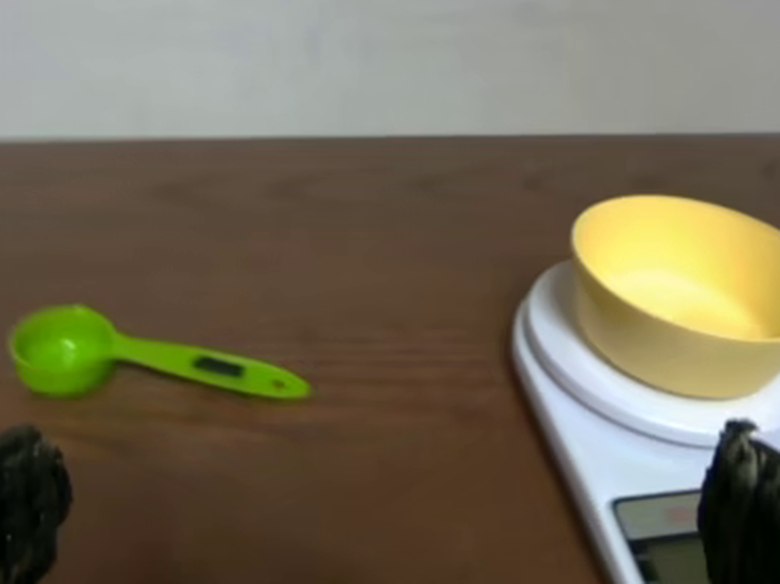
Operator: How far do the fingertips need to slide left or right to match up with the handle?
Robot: 3.0 in to the left to line up with the handle.
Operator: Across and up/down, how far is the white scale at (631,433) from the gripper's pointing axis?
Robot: The in-plane displacement from the gripper axis to the white scale at (631,433) amounts to 4.2 in to the right and 5.4 in down.
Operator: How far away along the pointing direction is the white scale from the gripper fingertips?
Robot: About 6.3 in along the axis.
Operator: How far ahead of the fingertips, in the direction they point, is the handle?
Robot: 7.8 in or so.
